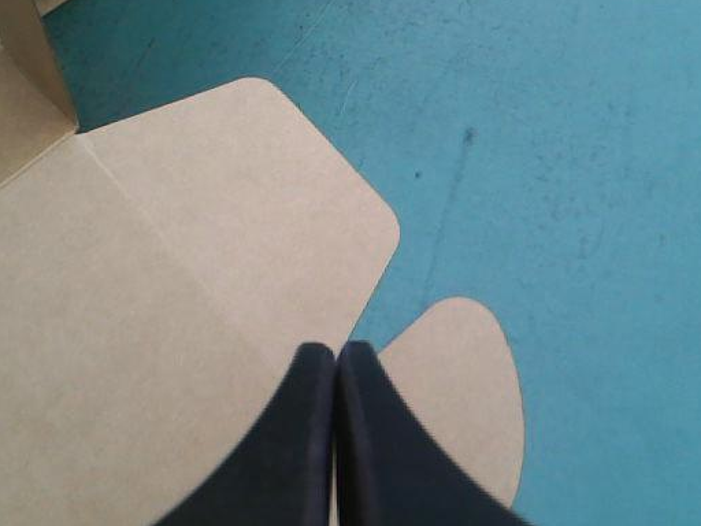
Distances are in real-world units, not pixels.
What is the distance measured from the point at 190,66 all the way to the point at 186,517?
1.159ft

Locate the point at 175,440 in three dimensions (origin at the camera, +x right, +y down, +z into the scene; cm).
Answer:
(-8.2, 8.3, 32.4)

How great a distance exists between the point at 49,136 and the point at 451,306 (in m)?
0.237

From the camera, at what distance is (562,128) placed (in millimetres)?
383

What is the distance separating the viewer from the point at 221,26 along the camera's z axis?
394mm

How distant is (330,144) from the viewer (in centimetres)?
37.5

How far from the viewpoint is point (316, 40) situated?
39.4 centimetres

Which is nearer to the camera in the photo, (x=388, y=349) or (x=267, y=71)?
(x=388, y=349)

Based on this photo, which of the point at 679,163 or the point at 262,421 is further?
the point at 679,163

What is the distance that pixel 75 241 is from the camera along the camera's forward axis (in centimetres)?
35.0

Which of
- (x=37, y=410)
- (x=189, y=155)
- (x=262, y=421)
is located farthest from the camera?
(x=189, y=155)

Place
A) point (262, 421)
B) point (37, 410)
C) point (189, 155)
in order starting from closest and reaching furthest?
point (262, 421) < point (37, 410) < point (189, 155)

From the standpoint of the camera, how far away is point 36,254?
13.67 inches

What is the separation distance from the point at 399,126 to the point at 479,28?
0.084m

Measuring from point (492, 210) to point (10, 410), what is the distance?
0.856 feet

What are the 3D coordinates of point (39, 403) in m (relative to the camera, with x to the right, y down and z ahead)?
(-0.149, 0.067, 0.326)

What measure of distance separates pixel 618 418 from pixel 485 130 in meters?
0.163

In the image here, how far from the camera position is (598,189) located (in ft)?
1.222

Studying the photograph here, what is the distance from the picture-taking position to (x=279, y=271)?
351 millimetres

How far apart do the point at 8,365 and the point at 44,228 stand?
71mm

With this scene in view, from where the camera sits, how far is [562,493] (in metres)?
0.326

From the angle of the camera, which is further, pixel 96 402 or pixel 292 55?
pixel 292 55

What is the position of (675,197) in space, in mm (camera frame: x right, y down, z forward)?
(175, -36, 373)
